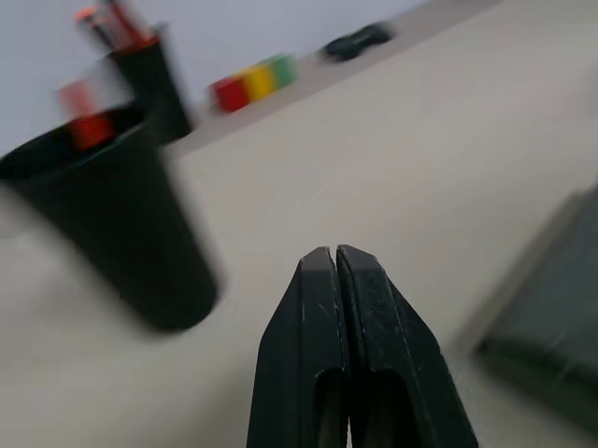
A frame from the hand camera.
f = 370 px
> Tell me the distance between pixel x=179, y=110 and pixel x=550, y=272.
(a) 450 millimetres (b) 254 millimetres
(a)
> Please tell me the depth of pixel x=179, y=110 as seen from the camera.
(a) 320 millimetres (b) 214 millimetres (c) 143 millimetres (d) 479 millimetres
(d)
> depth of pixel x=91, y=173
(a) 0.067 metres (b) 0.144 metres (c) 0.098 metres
(b)
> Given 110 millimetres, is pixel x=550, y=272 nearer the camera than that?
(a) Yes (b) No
(b)
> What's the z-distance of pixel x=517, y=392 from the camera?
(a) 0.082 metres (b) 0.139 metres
(b)
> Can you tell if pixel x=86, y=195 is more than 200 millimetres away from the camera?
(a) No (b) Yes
(a)
